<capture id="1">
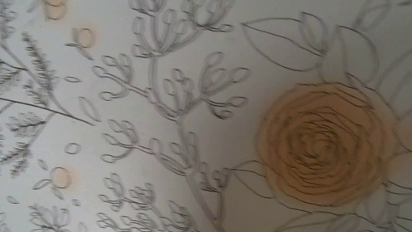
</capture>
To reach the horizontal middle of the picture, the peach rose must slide left.
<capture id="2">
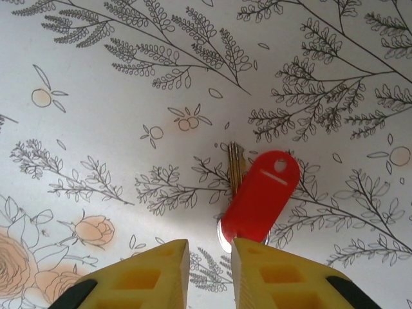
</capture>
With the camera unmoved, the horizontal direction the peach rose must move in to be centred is right.
